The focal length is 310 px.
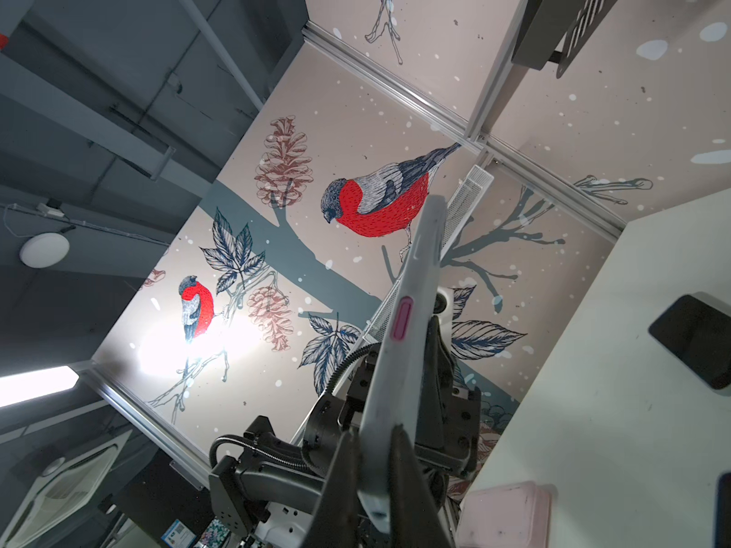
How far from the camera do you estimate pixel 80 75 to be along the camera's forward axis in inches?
83.71

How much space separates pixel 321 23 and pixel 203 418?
1.009 m

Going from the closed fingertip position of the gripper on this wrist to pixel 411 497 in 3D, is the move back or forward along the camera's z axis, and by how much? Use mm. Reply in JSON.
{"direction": "back", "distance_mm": 28}

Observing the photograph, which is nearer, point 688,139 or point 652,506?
point 652,506

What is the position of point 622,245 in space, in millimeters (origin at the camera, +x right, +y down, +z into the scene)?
(562, -57, 659)

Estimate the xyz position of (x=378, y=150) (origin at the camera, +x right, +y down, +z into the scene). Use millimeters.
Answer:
(37, -309, 822)

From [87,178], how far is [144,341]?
2.496 meters

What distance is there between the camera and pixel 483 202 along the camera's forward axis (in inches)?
31.10

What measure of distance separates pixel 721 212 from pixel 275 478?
0.739 meters

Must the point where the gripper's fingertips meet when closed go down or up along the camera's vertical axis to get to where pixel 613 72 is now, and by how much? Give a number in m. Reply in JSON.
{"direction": "up", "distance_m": 0.345}

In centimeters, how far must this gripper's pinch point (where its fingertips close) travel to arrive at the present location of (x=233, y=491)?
40.5

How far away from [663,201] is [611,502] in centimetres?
54.0

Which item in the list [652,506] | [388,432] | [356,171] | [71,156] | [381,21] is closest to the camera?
[388,432]

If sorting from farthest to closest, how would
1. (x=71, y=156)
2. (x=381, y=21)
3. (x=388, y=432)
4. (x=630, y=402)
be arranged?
(x=71, y=156) > (x=381, y=21) > (x=630, y=402) > (x=388, y=432)

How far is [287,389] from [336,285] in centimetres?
27.9

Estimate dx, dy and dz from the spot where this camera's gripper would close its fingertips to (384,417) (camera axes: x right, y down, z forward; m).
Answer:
(0.003, -0.007, 0.002)

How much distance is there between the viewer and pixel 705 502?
11.53 inches

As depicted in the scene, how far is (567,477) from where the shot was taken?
0.453 m

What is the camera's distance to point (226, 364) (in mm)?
820

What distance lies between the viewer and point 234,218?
0.853 meters

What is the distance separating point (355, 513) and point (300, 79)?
0.976 m

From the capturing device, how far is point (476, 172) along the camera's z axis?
0.702 metres

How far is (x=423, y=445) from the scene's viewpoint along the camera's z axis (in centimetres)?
20.4

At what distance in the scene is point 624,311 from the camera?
21.10 inches

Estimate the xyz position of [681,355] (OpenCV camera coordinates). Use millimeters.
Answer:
(404, 98, 384)

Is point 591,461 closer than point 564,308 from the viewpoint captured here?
Yes

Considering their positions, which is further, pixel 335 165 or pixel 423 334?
pixel 335 165
